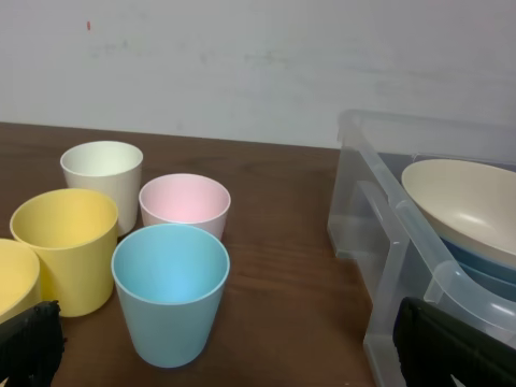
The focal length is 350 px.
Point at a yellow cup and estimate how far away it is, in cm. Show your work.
Location: (62, 221)
Edges: (51, 191), (103, 302)
Size in pixels = √((103 - 51)² + (302 - 191)²) = 123 px
Physical size ≈ 10.1 cm
Depth = focal length × physical size / size in pixels = 350 × 10.1 / 123 = 28.7 cm
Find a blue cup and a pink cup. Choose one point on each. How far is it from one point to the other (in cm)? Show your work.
Blue cup: pixel (170, 259), depth ≈ 27.3 cm
Pink cup: pixel (182, 198), depth ≈ 33.5 cm
Offset in the image plane ≈ 4.7 cm
Depth offset = 33.5 - 27.3 = 6.2 cm
Straight-line distance = √(offset in the image plane² + depth offset²) = √(4.7² + 6.2²) = 7.8 cm
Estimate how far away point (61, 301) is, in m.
0.266
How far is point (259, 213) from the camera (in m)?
0.432
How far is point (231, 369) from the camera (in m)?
0.258
